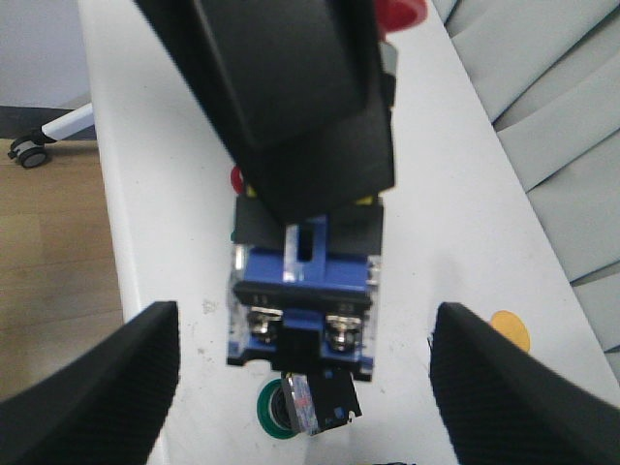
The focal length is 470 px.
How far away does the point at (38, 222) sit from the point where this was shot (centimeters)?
I'd say 104.0 cm.
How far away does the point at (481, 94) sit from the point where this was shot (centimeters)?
I'd say 65.5 cm.
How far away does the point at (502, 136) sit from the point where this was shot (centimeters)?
I'd say 63.2 cm.
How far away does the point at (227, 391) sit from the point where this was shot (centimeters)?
I'd say 33.2 cm.
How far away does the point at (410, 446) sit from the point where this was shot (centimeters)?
I'd say 38.2 cm.
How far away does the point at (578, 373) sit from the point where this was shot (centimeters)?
I'd say 51.7 cm.
